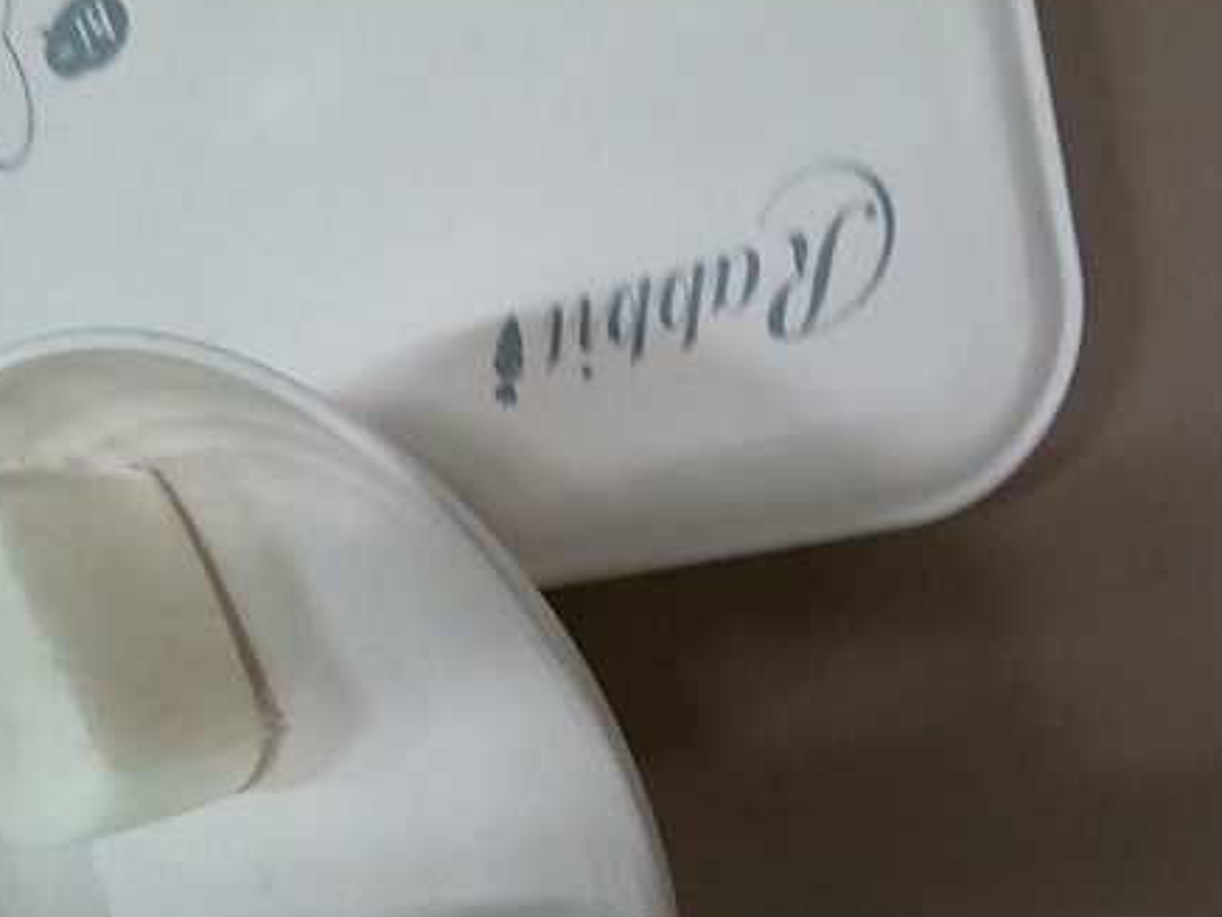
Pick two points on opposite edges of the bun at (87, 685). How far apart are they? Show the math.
Actual span ≈ 6.1 cm
Opposite edges: (6, 472), (141, 825)
Apparent span = √((141 - 6)² + (825 - 472)²) = 378 px
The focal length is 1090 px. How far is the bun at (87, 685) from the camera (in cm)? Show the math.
Distance from the camera = focal length · actual span / apparent span = 1090 · 6.1 / 378 = 17.6 cm
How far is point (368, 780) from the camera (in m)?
0.19
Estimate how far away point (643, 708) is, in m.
0.22
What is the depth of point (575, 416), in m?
0.21
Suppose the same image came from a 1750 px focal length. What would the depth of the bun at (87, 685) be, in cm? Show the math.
Distance from the camera = focal length · actual span / apparent span = 1750 · 6.1 / 378 = 28.2 cm
